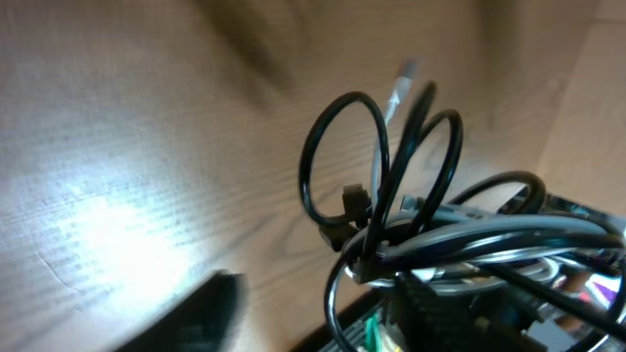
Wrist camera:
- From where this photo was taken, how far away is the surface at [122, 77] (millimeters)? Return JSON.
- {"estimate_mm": 162}
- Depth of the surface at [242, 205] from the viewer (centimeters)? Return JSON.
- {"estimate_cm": 24.4}
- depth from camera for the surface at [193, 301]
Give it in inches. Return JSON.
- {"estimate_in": 2.8}
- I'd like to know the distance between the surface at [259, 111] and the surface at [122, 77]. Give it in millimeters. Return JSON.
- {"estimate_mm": 86}
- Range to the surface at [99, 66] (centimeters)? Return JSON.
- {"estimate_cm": 15.4}
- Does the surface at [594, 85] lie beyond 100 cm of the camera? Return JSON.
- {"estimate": false}
